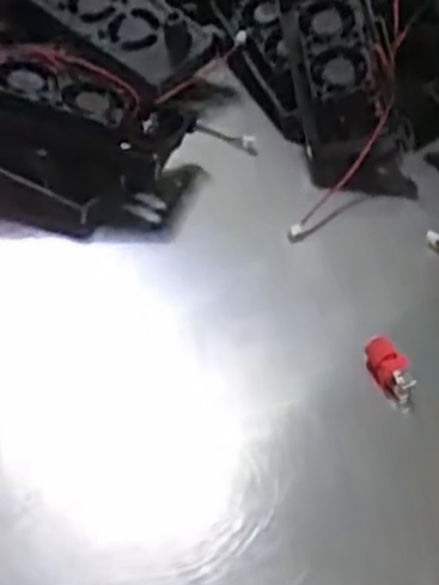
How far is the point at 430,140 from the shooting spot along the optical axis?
58.6 centimetres

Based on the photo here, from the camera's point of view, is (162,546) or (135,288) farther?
(135,288)

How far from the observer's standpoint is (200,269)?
51.9 centimetres

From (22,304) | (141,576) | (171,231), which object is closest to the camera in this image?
(141,576)

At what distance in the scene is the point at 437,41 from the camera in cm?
59.8

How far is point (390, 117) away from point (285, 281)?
5.65 inches

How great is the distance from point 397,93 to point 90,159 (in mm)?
201

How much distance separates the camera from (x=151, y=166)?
0.560 m

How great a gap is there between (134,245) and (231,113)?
0.144 metres

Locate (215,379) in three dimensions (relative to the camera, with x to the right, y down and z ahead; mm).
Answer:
(-1, 45, 457)

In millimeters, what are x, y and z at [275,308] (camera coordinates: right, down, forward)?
(32, 9, 504)

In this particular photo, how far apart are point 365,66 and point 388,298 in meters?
0.163

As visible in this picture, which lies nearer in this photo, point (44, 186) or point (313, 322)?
point (313, 322)

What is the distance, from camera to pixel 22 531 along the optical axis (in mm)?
393

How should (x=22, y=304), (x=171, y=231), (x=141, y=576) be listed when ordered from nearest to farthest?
(x=141, y=576)
(x=22, y=304)
(x=171, y=231)

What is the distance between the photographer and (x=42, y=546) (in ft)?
1.270

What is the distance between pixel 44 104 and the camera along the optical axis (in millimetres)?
550

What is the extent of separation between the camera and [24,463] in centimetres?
41.6

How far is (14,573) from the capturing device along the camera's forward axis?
38.0cm

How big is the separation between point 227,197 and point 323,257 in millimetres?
74

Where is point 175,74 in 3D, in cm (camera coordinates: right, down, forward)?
(-2.9, -15.0, 64.3)

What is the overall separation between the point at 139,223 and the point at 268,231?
0.080m

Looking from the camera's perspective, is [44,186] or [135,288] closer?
[135,288]
